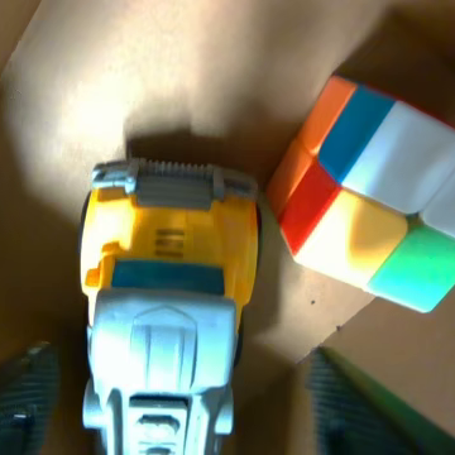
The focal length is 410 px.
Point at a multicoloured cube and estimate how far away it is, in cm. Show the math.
Position in the image: (398, 197)
Edges: (355, 284), (439, 121)
Size in pixels = sqrt((439 - 355)^2 + (284 - 121)^2) = 183 px
Real size ≈ 4.9 cm
Depth = focal length * real size / size in pixels = 410 * 4.9 / 183 = 11.0 cm
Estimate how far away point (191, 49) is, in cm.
14.1
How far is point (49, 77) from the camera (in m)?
0.145
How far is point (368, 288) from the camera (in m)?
0.120
